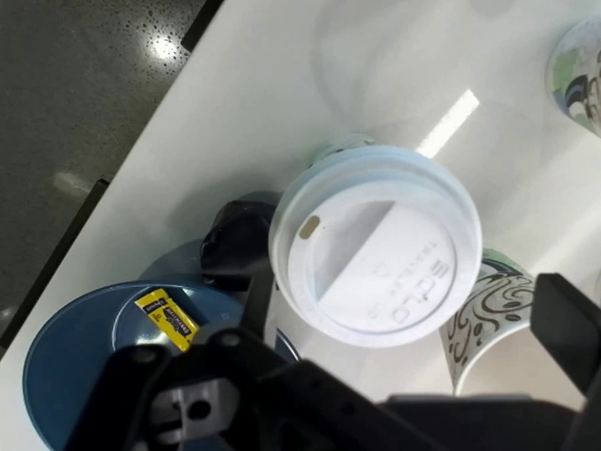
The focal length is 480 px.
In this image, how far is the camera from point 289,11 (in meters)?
0.269

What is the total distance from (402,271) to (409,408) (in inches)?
4.01

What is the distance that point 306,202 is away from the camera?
18.5 cm

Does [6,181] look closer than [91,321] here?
No

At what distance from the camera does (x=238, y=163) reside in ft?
0.999

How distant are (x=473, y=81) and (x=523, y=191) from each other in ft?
0.266

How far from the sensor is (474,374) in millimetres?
238

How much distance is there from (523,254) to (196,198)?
225mm

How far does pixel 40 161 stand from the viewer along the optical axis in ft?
4.027

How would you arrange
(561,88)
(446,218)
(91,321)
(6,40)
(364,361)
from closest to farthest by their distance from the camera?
(446,218) < (561,88) < (91,321) < (364,361) < (6,40)

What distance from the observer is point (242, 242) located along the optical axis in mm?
273

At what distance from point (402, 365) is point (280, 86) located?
227mm

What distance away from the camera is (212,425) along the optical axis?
0.382ft

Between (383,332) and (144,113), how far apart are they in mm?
1102

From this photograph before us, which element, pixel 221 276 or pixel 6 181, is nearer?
pixel 221 276

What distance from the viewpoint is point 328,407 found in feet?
0.278

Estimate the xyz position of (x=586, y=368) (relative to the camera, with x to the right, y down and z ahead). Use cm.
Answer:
(7.7, 3.9, 12.6)

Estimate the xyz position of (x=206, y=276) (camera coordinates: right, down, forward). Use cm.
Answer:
(-5.2, 2.8, 27.0)

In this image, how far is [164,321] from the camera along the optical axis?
33.7 centimetres

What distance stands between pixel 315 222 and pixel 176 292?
18.4 cm

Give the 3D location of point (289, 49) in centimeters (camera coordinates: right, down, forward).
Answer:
(-0.6, -10.1, 27.7)

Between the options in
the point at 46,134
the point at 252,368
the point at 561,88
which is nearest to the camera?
the point at 252,368

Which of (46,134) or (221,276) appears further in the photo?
(46,134)
